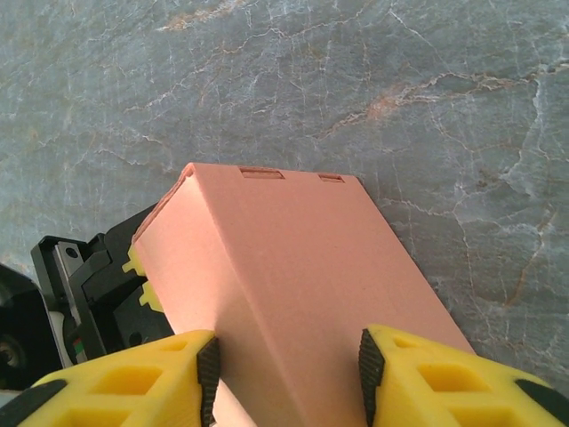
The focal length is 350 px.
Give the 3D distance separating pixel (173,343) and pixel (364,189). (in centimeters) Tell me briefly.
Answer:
Roughly 11.7 centimeters in a straight line.
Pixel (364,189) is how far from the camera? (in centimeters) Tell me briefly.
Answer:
Maybe 16.9 centimeters.
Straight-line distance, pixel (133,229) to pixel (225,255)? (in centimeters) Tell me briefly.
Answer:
About 7.1 centimeters.
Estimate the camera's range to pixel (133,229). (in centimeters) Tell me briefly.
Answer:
Maybe 14.1 centimeters.
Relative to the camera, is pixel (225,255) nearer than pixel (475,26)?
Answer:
Yes
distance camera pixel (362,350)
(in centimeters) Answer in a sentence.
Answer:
Pixel (362,350) sits about 9.1 centimeters away.
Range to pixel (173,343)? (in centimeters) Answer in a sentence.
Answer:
The camera is 7.9 centimeters from pixel (173,343).
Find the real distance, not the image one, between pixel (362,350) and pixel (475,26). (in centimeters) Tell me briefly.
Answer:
13.9 centimeters
